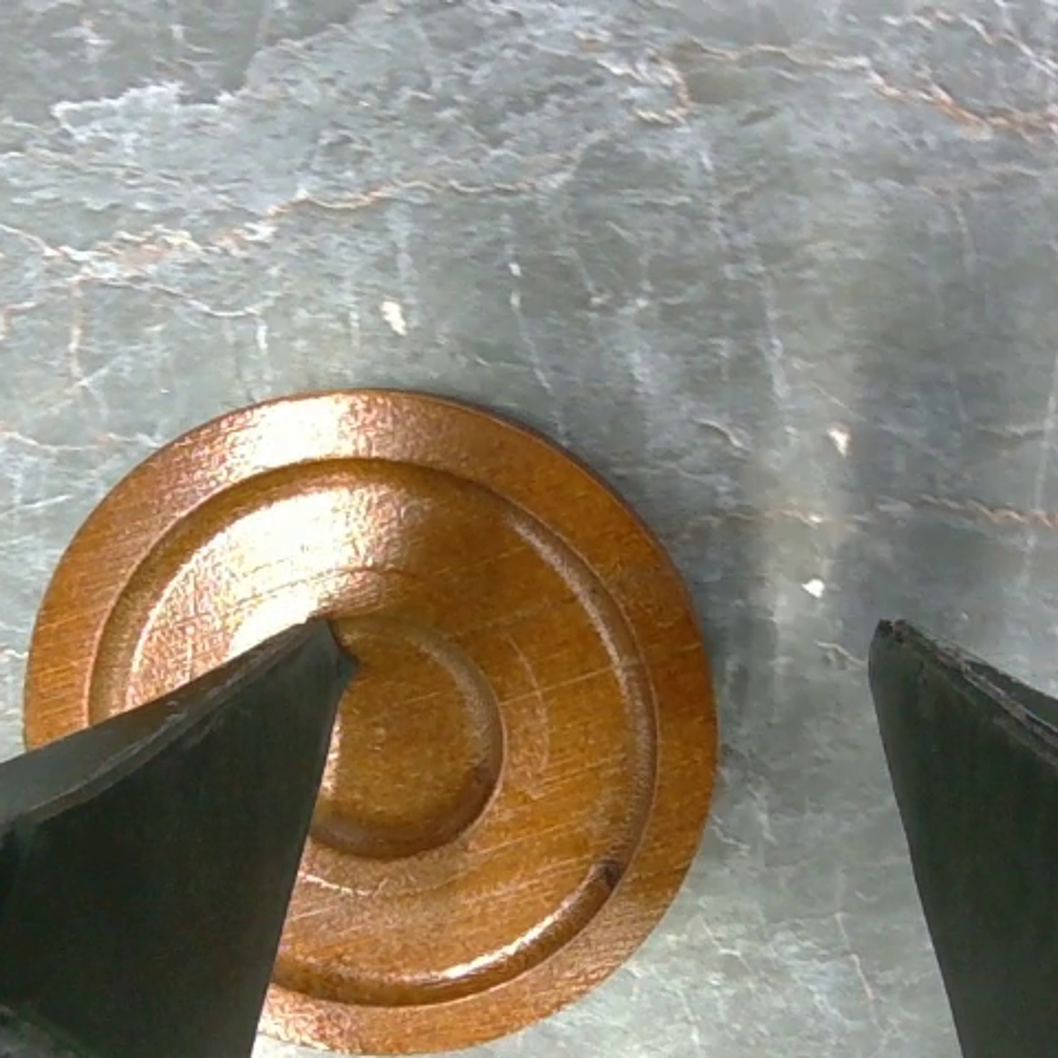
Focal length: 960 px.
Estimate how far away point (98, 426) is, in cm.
15.3
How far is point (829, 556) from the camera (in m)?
0.154
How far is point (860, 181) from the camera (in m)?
0.145
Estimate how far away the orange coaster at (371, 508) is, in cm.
15.5
